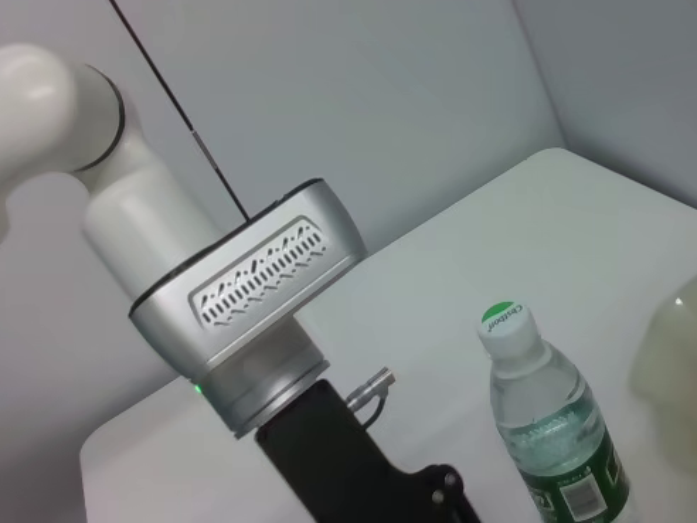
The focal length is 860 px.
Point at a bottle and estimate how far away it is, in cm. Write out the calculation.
Pixel: (550, 427)
Opposite edges: (500, 438), (595, 400)
Span in the image = sqrt((595 - 500)**2 + (438 - 400)**2) = 102 px
Actual span ~ 5.9 cm
Depth = focal length * actual span / span in the image = 860 * 5.9 / 102 = 49.7 cm
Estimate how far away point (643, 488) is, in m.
0.560
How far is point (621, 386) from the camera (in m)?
0.643
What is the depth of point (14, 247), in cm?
81.0
